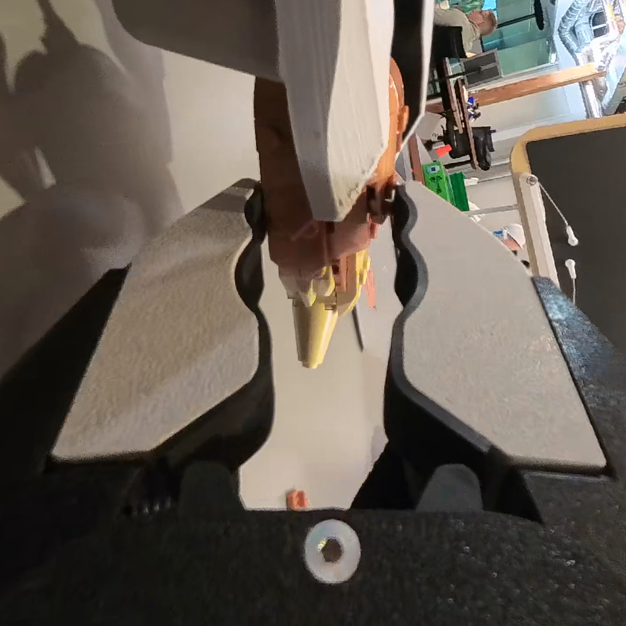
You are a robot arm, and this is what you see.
(1) In terms of distance to the camera, which is greater: the surface at (x=520, y=207) or the surface at (x=239, y=212)?
Solution: The surface at (x=520, y=207)
(2) What distance separates the surface at (x=438, y=360) from the camera? No need to be exact.
Solution: 8 centimetres
(3) I'm wondering how far the surface at (x=566, y=346) is from the surface at (x=239, y=212). No need to be exact.
Solution: 7 centimetres
(4) Pick the nearer of the surface at (x=554, y=173) and the surface at (x=262, y=39).
Solution: The surface at (x=262, y=39)
(5) Kindly provide the distance between the surface at (x=508, y=356) and the surface at (x=262, y=39). No need to be exact.
Solution: 7 centimetres
(6) What's the distance to the surface at (x=566, y=346) from the camera position? No need to be exact.
Solution: 8 centimetres
(7) What's the length of the vector from the surface at (x=438, y=360) to the surface at (x=520, y=207)? No need to be exact.
Solution: 58 centimetres
(8) Estimate how far from the lens the surface at (x=508, y=356) is. No need to be exact.
Solution: 8 centimetres
